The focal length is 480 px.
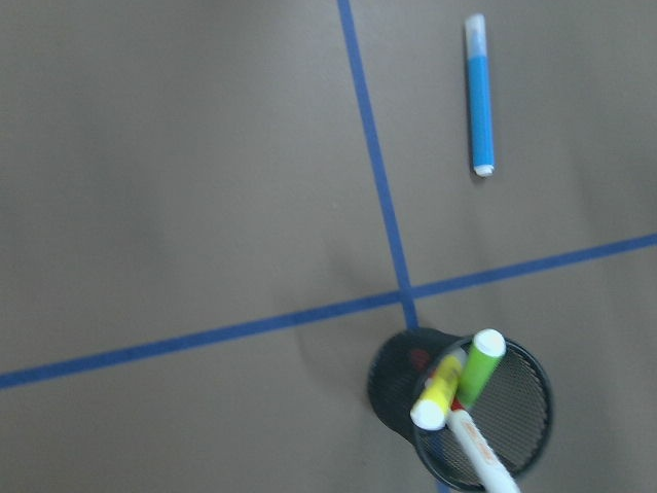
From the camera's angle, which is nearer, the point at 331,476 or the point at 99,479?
the point at 99,479

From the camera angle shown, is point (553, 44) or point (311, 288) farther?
point (553, 44)

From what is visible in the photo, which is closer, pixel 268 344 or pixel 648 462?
pixel 268 344

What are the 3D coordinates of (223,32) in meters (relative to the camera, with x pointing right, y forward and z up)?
(-0.081, 0.368, 0.165)

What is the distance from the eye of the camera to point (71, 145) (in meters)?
0.335

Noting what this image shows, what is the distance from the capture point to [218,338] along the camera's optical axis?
338 millimetres

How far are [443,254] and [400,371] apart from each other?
0.105 metres

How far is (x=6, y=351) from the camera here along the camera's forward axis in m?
0.310

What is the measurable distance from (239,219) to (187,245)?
41 mm

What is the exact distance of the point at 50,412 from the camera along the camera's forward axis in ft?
1.020

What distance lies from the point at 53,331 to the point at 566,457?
394 mm

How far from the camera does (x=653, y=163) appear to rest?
435 mm

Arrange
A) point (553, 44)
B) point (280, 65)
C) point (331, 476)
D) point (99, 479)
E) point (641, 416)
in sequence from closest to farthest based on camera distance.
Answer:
point (99, 479) → point (331, 476) → point (280, 65) → point (641, 416) → point (553, 44)

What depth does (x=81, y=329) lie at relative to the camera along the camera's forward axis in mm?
321

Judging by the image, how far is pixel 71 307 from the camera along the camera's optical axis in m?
0.321

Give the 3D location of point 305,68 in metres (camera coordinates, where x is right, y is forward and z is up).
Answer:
(-0.018, 0.378, 0.141)

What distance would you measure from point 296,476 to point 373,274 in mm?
155

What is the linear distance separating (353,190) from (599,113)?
246mm

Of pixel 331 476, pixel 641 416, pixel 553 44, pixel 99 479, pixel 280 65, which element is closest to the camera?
pixel 99 479

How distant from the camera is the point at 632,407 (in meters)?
0.398

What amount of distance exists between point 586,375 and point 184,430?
31.9cm

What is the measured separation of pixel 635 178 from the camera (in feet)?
1.407

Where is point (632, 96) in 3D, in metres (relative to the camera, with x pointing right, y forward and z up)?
(0.282, 0.441, 0.139)
